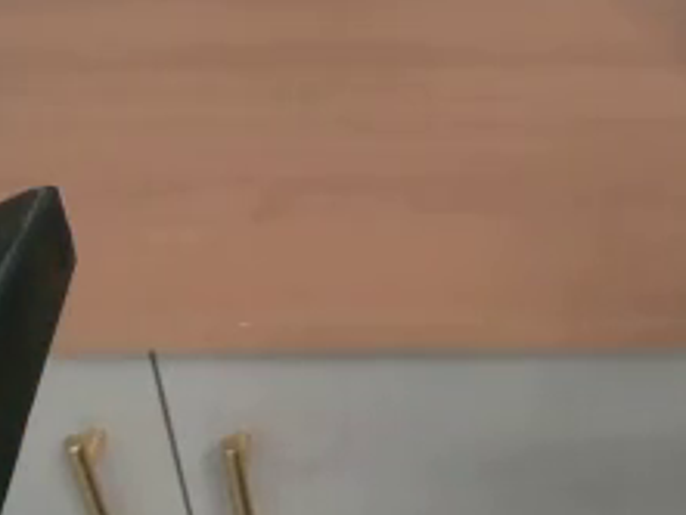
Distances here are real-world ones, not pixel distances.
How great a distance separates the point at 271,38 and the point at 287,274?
0.256m

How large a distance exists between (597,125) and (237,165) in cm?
21.3

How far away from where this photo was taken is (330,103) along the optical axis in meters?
0.623

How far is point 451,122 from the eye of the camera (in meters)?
0.603

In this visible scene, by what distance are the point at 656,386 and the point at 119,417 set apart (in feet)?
0.894

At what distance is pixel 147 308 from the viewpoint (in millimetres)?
482

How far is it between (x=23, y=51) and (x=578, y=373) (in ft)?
1.415

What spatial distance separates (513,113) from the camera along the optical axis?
61.1 cm

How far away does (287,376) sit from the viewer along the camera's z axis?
19.67 inches

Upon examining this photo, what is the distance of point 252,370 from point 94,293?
3.32 inches

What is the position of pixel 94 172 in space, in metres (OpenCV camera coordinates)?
(-0.139, -0.048, 0.574)

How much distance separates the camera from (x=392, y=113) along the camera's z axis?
614mm

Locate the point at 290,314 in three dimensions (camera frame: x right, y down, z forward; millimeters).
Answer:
(-25, 27, 476)

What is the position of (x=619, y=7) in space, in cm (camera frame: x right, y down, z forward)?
(19.8, -17.9, 72.5)

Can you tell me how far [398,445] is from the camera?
21.10 inches

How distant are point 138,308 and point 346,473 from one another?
0.154 metres

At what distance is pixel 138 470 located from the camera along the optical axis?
556mm

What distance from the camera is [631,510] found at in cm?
57.5
